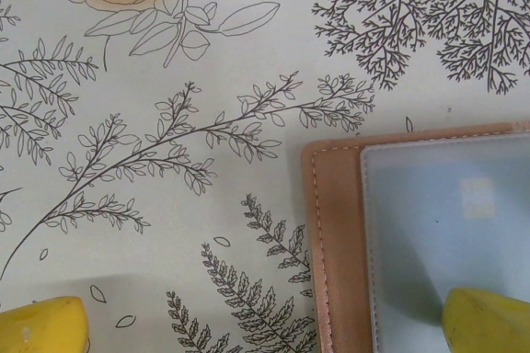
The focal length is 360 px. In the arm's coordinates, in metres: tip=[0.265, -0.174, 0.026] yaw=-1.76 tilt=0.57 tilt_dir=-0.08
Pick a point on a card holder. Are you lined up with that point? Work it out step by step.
Card holder: pixel (332, 172)
Where the gripper would land: (266, 300)
Error right in the picture ≈ 0.020 m
Error up in the picture ≈ 0.037 m
Picture right, in the arm's axes = (cos(yaw), sin(yaw)) = (cos(-1.76), sin(-1.76)) = (-0.188, -0.982)
Picture up, in the arm's axes = (-sin(yaw), cos(yaw)) = (0.982, -0.188)
Move = error right × picture right + error up × picture up = 0.020 × (-0.188, -0.982) + 0.037 × (0.982, -0.188) = (0.033, -0.027) m
Target = tip + move = (0.265, -0.174) + (0.033, -0.027) = (0.298, -0.201) m
Distance to move = √(0.033² + (-0.027)²) = 0.043 m
Lined up (within 0.02 m)? 0.043 ≥ 0.02, so no
